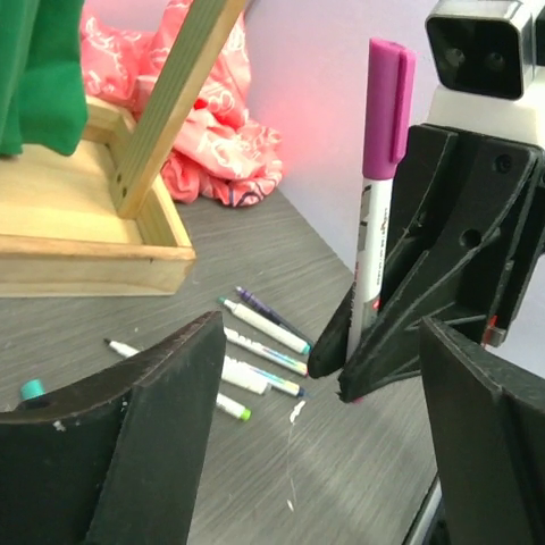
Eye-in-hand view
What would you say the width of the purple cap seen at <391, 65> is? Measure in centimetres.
I'd say 1.3 centimetres.
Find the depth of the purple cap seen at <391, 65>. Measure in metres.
That's 0.129 metres.
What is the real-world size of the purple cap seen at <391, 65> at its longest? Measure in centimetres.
Roughly 3.9 centimetres.
